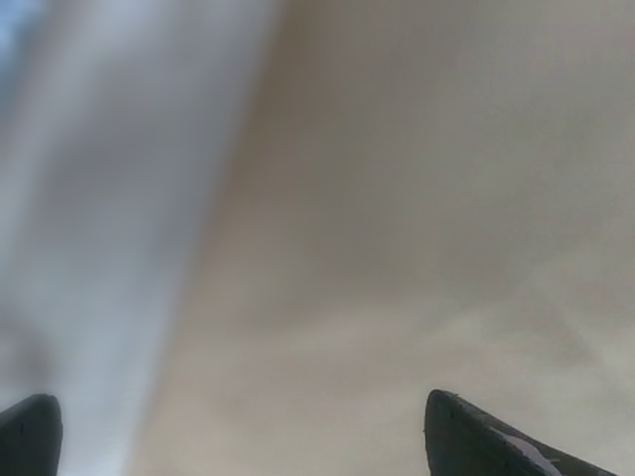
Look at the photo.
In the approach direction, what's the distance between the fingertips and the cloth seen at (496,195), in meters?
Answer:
Ignoring sideways offset, the cloth seen at (496,195) is ahead of the fingertips along the gripper's axis by 0.036 m.
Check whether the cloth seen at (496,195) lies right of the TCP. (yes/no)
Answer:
yes
